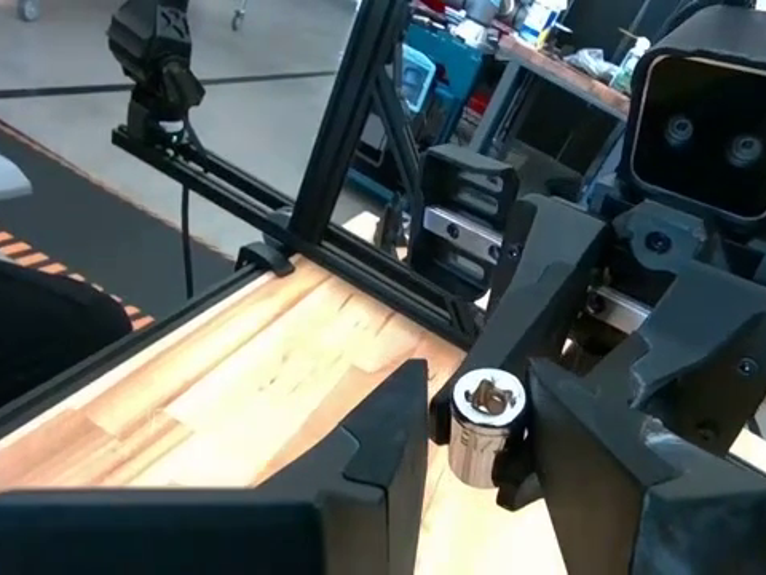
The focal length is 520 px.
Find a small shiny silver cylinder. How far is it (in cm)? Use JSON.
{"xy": [489, 392], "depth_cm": 10.4}
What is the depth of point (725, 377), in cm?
13.2
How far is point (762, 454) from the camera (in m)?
0.670
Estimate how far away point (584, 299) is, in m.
0.166
